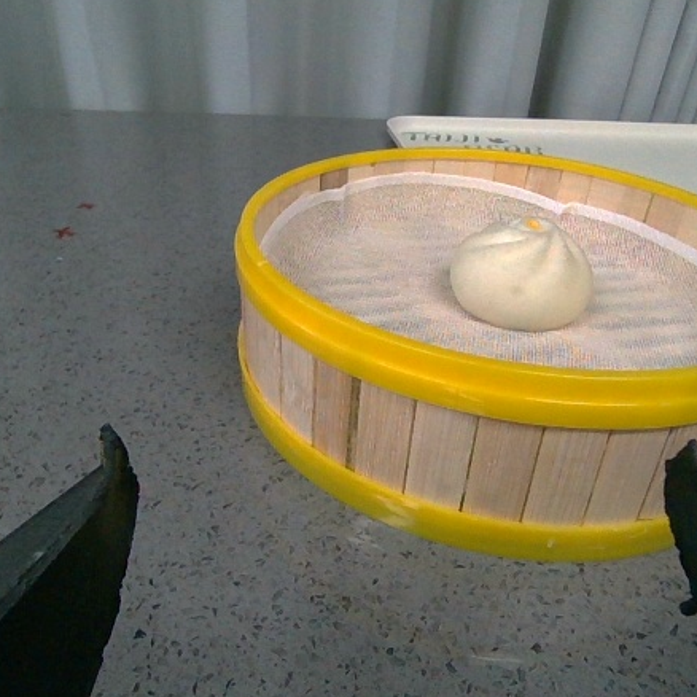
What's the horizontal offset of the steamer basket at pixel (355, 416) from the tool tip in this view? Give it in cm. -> 0.3 to the left
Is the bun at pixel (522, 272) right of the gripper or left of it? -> right
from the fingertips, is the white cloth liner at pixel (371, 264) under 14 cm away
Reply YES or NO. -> NO
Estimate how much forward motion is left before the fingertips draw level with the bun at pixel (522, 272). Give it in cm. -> 15.3
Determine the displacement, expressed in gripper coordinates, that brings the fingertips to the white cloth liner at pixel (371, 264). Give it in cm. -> 0.7 to the right, 5.0 down, 20.6 forward
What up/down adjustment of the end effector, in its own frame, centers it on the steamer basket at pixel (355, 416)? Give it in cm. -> 4.5 down
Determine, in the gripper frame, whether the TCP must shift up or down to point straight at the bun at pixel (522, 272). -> down
